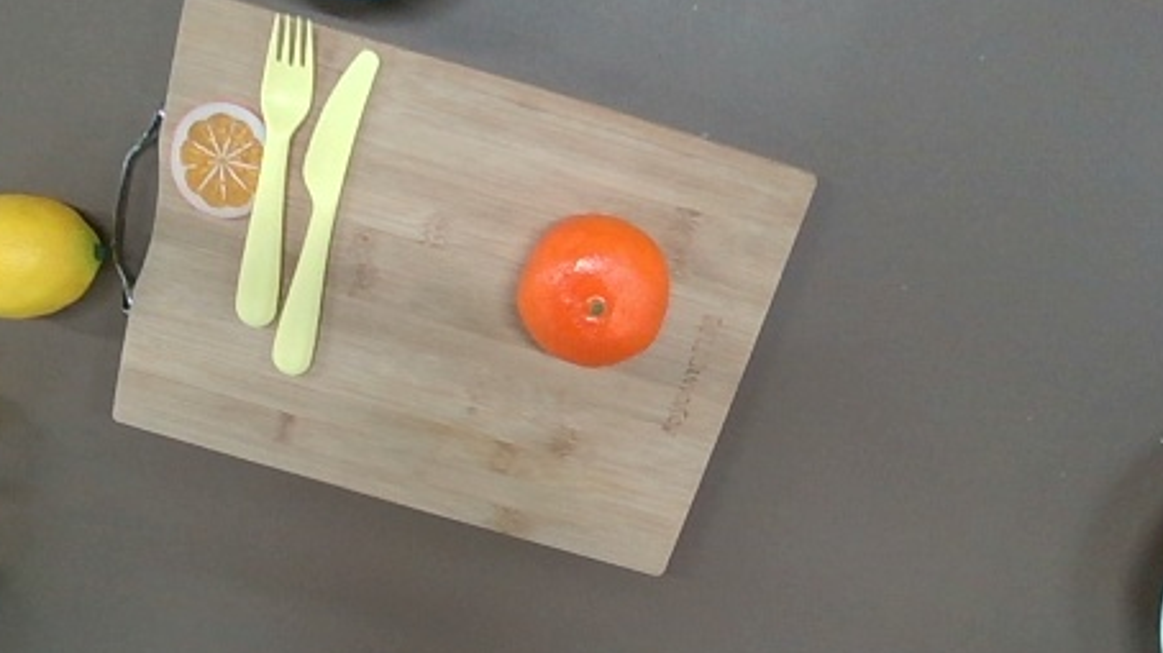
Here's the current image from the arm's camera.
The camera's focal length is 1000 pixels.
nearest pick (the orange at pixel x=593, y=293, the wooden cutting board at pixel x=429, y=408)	The orange.
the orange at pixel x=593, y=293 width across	69 mm.
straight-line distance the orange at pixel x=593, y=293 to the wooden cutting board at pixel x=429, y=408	129 mm.
